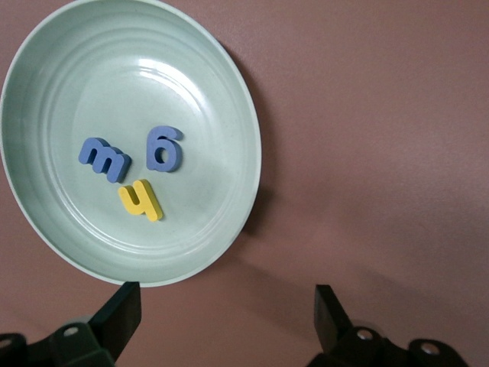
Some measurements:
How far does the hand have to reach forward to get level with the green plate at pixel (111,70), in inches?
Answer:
2.6 inches.
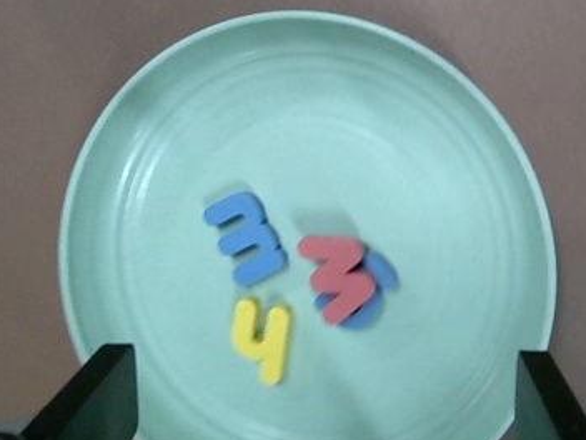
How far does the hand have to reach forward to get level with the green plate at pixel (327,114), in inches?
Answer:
4.3 inches.
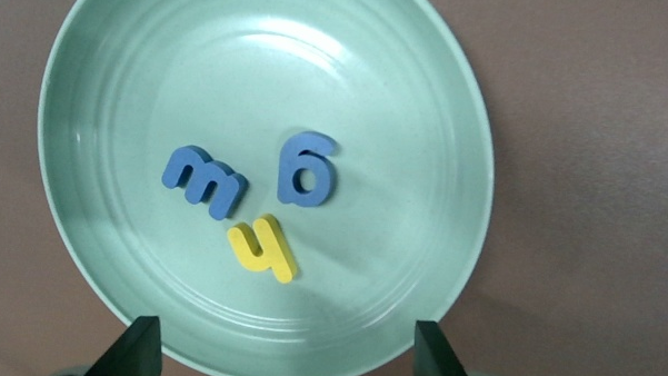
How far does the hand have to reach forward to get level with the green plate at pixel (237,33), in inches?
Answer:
1.4 inches.
